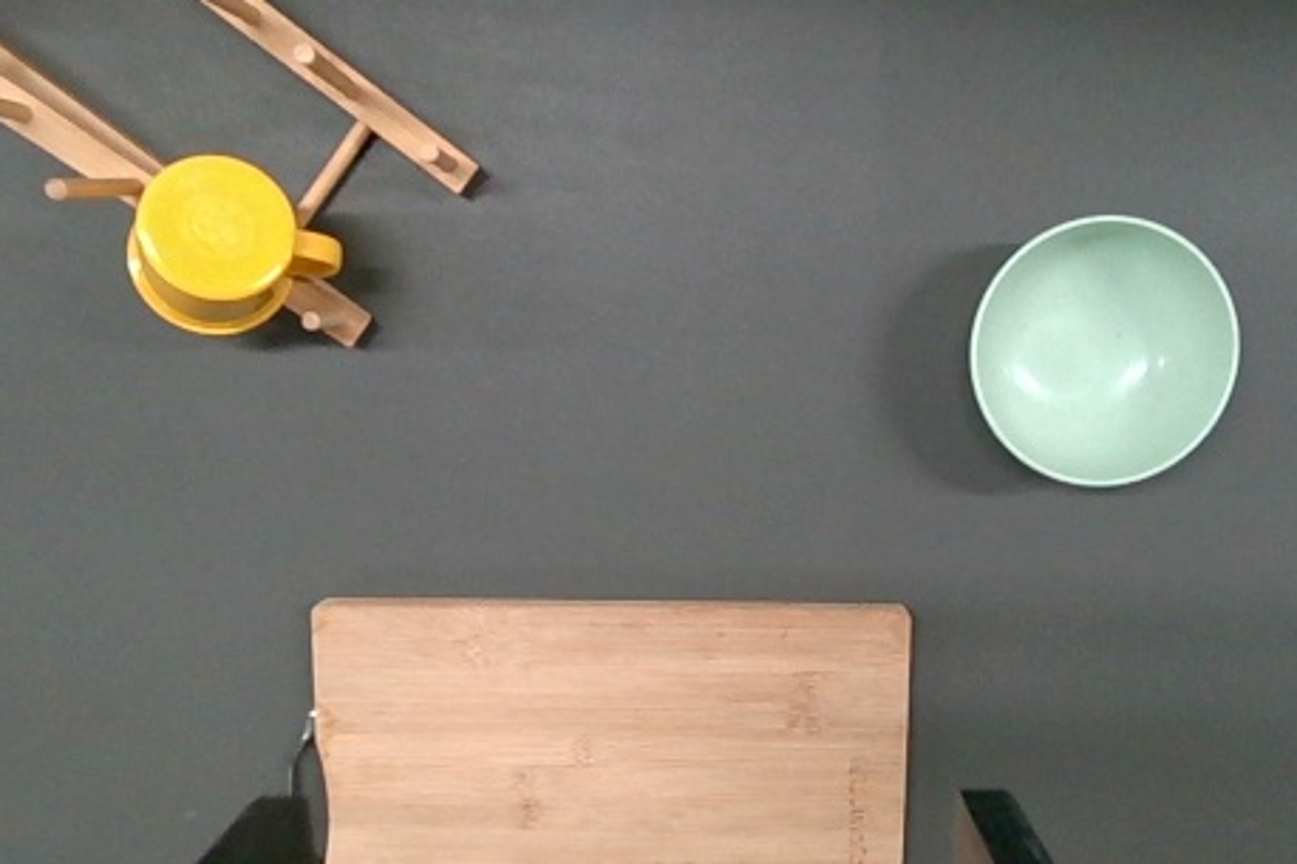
(1) Is the mint-green bowl at (1103, 352) too wide for the fingers, given they open to 88 mm?
a. Yes b. No
Solution: a
(2) Measured against the bamboo cutting board at (613, 800), does the yellow cup sit left or right in the frame?
a. right b. left
Solution: b
(3) In the camera view, which way is the yellow cup from the mint-green bowl at (1103, 352): left or right?
a. left b. right
Solution: a
(4) right or left: where does the wooden drying rack at (55, 114) have to go to get to the bamboo cutting board at (613, 800)?
a. left b. right
Solution: b
(5) Considering only the image's vertical axis, to reach the mint-green bowl at (1103, 352), which way does the wooden drying rack at (55, 114) need to move?
a. up b. down
Solution: b
